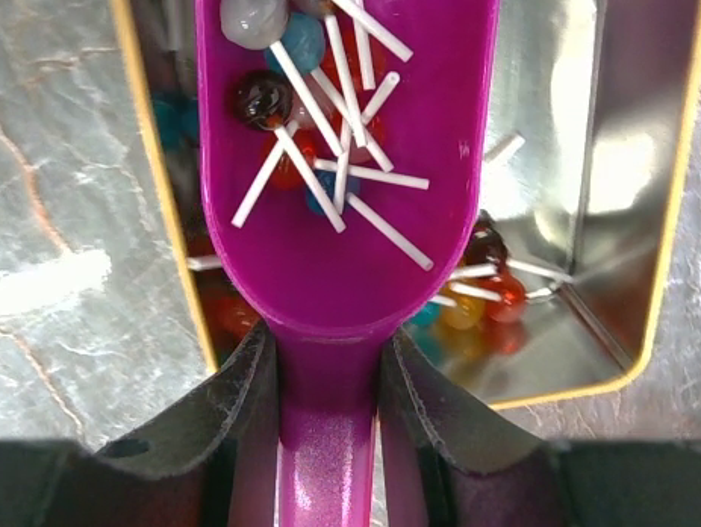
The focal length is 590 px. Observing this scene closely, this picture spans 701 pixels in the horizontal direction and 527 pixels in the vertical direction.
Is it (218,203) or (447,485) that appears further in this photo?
(218,203)

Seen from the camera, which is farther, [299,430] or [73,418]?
[73,418]

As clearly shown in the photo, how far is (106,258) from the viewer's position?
19.1 centimetres

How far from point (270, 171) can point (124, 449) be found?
68 millimetres

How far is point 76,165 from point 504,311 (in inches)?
5.71

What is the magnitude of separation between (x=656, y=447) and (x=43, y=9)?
183mm

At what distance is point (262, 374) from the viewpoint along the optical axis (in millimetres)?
108

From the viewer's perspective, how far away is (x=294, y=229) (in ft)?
0.43

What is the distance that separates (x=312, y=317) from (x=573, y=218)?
6.17 inches

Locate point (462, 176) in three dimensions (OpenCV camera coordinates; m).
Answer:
(0.023, -0.018, 0.119)

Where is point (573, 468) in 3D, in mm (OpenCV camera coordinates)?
(13, 12, 35)

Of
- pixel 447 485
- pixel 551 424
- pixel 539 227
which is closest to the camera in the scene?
pixel 447 485

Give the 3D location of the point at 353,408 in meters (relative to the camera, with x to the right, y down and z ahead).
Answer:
(0.001, 0.030, 0.124)

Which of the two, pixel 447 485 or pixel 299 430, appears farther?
pixel 299 430

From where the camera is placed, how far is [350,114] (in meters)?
0.12

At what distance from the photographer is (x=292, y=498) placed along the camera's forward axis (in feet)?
0.43

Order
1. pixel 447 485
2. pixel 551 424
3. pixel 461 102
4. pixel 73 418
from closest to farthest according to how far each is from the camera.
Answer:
pixel 447 485, pixel 461 102, pixel 73 418, pixel 551 424

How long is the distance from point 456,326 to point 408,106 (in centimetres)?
9.3

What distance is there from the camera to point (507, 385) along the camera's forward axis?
18.9 cm

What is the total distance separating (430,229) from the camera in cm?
12.6

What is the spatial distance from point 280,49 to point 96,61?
83 millimetres

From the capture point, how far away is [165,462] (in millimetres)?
68

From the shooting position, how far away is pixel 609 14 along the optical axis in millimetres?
209
